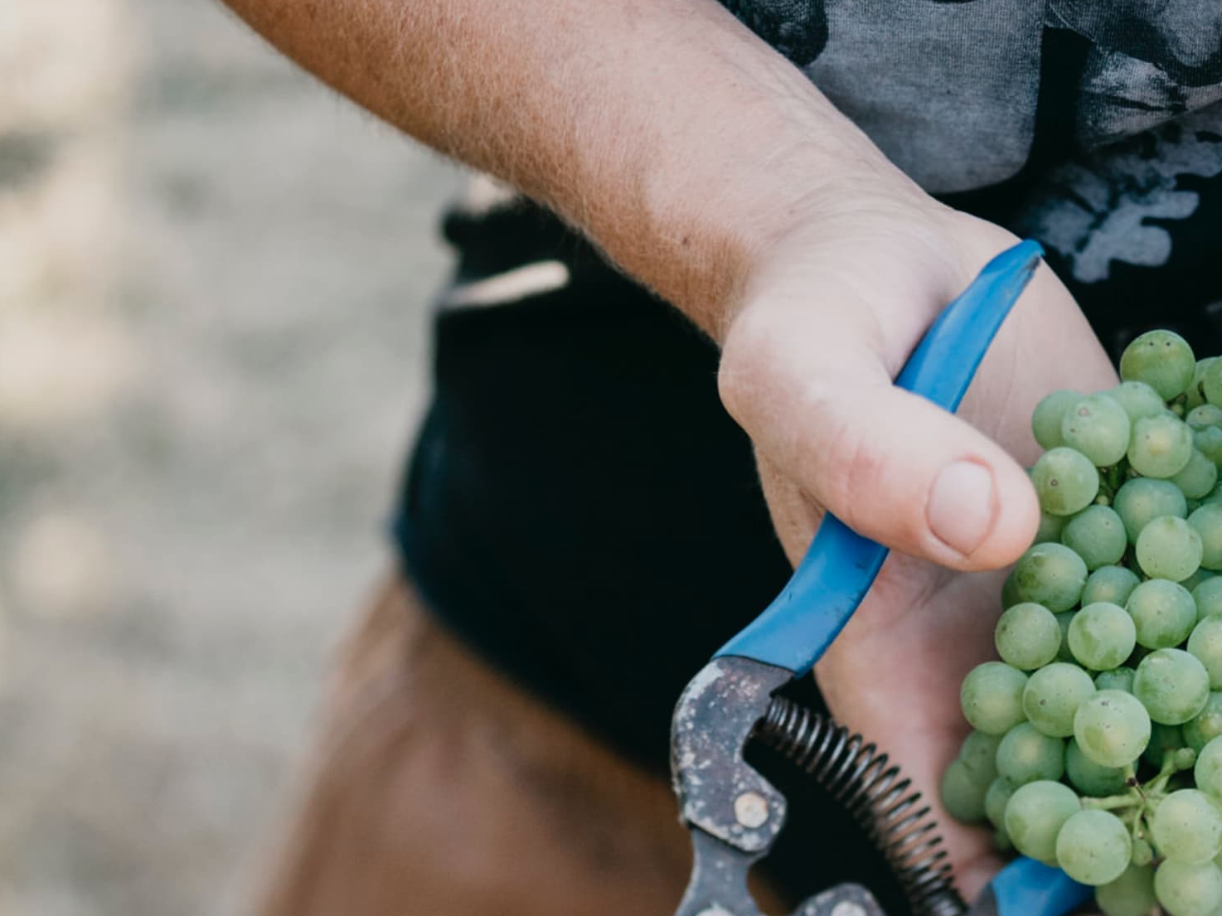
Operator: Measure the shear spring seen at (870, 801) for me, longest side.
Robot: 6 cm.
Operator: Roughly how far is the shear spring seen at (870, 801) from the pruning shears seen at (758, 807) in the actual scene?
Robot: 2 cm.
